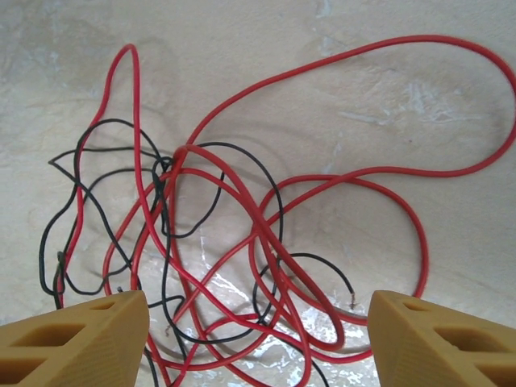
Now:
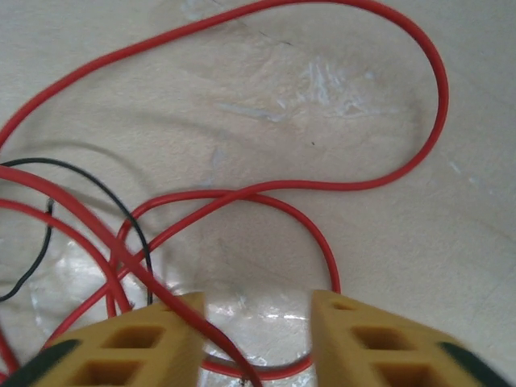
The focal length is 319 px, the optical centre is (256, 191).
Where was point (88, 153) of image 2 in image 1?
[248, 144]
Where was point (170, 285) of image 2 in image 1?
[296, 240]
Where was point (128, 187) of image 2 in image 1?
[273, 168]
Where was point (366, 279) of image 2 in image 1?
[451, 249]
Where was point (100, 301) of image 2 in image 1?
[244, 248]
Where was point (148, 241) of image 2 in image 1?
[283, 206]
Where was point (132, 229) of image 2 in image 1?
[274, 197]
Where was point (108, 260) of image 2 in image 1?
[254, 218]
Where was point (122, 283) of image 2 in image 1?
[261, 237]
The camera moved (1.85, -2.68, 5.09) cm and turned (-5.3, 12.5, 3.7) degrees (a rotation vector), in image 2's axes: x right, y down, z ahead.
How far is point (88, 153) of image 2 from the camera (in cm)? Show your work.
Same point in image 1: (248, 144)
Lens distortion: small
Without the rotation = (248, 144) rotated by (5.3, -12.5, -3.7) degrees = (172, 114)
Parallax in x = 172 - 88 = 84 px
Pixels from centre = 172 - 256 = -84 px
Depth = (focal length * move right - pixels from centre * move ahead) / parallax = (319 * 1.85 - (-84) * 5.09) / 84 = (590.15 - (-427.56)) / 84 = 1017.71 / 84 = 12.1 cm
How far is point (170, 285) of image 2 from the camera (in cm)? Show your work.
Same point in image 1: (296, 240)
Lens distortion: small
Without the rotation = (296, 240) rotated by (5.3, -12.5, -3.7) degrees = (228, 209)
Parallax in y = 209 - 285 = -76 px
Pixels from centre = 209 - 191 = 18 px
Depth = (focal length * move down - pixels from centre * move ahead) / parallax = (319 * (-2.68) - 18 * 5.09) / (-76) = (-854.92 - 91.62) / (-76) = -946.54 / (-76) = 12.5 cm
